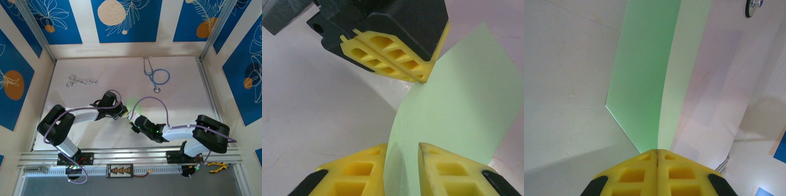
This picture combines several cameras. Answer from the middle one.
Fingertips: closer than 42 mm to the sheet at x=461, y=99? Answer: no
